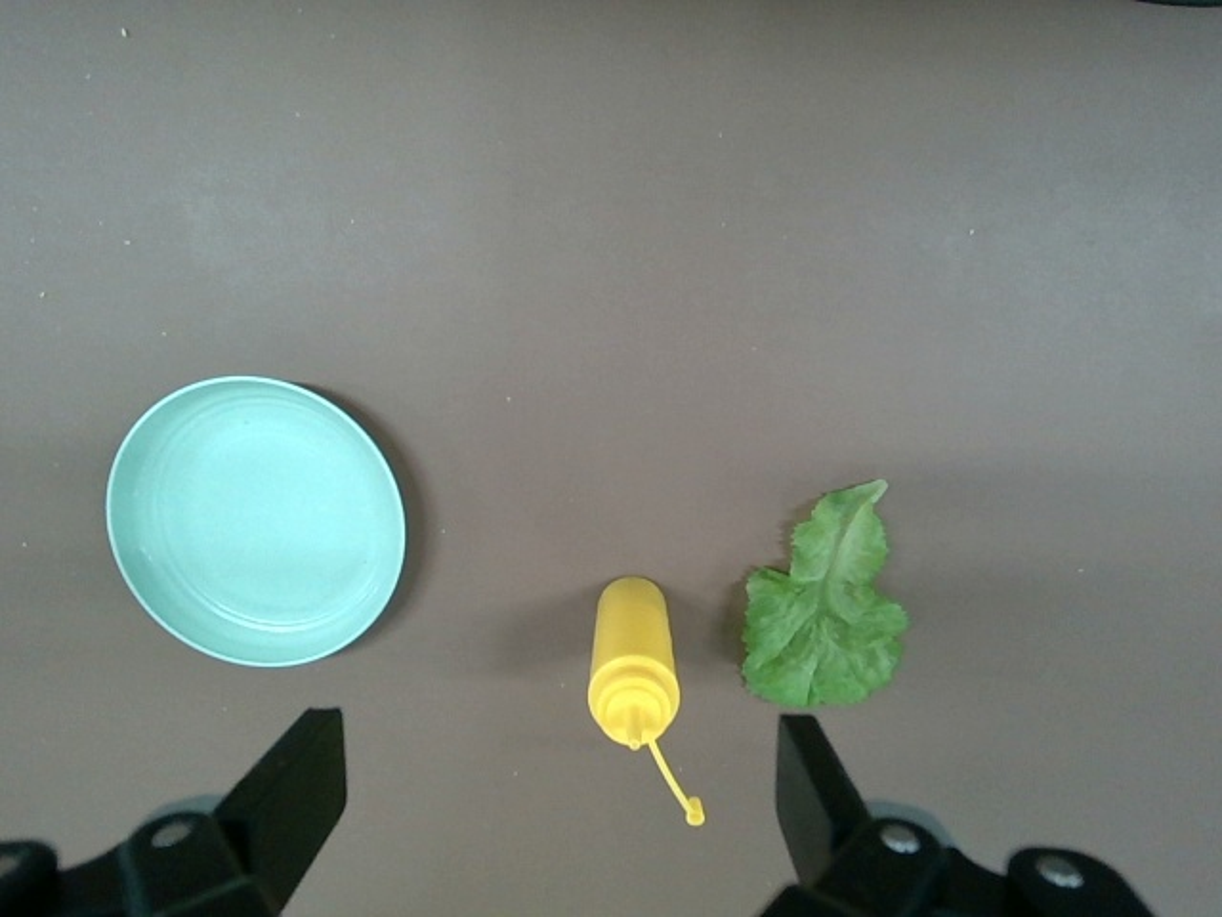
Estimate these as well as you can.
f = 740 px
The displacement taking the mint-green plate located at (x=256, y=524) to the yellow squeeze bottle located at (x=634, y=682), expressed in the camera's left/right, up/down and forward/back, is 10.1 in right, 2.7 in down and 5.3 in back.
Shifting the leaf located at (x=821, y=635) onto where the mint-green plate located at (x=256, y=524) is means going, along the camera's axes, 15.3 in left, 3.0 in up and 0.0 in forward.
